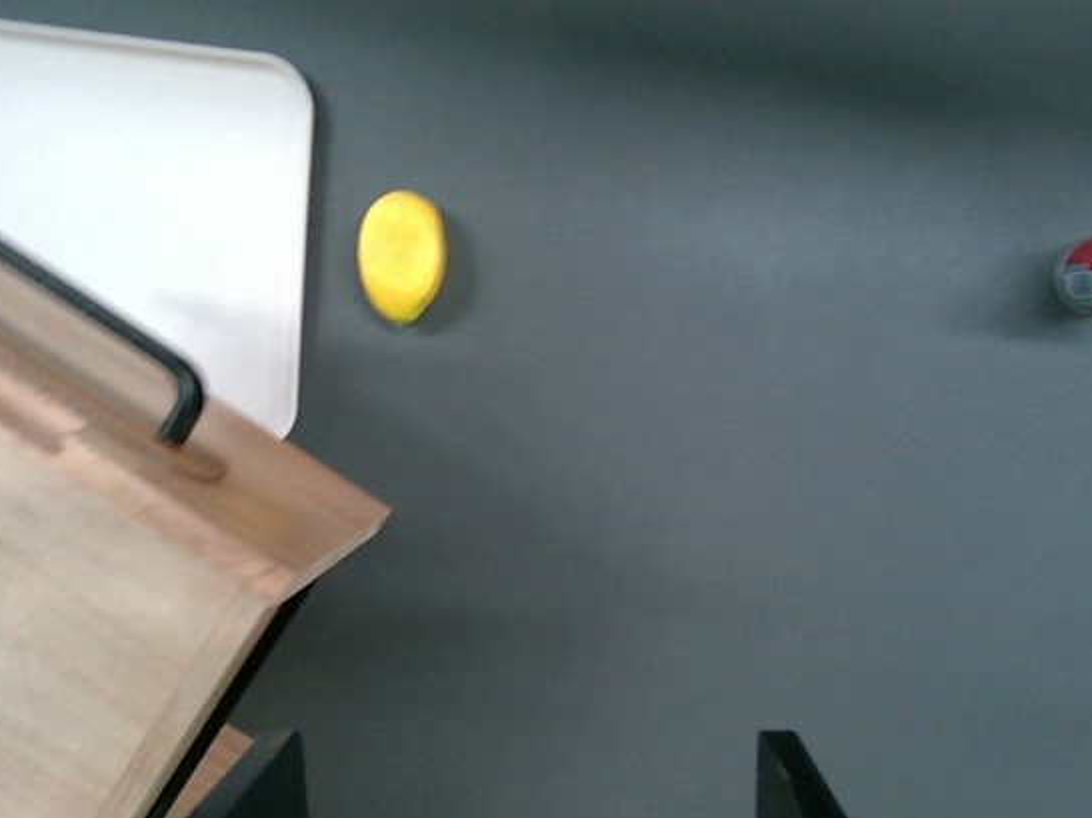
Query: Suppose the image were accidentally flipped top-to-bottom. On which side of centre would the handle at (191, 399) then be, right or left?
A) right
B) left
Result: B
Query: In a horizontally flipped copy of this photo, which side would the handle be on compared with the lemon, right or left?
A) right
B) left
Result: A
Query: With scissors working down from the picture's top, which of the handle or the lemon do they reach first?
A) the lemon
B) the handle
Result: A
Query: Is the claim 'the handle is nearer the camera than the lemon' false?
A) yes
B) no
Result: B
